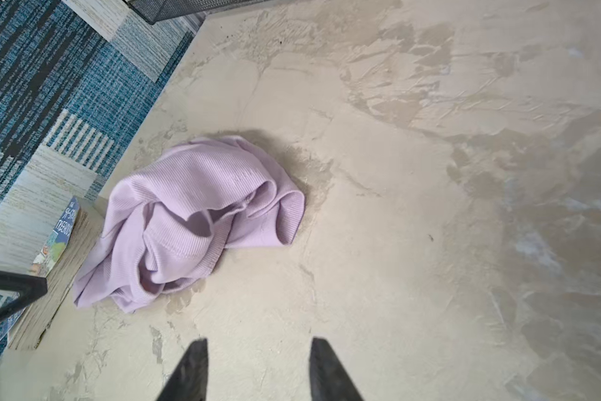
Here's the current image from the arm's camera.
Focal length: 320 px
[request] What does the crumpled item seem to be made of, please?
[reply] It seems to be made of a soft, ribbed knit fabric.
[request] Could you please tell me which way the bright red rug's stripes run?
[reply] The rug isn't bright red; it is mostly blue, white and dark.
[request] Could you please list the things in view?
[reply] Crumpled fabric, a patterned rug, a book or stack of paper, a dark mesh object, gripper fingers
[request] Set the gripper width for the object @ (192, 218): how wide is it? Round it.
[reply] Best guess: 12 cm.
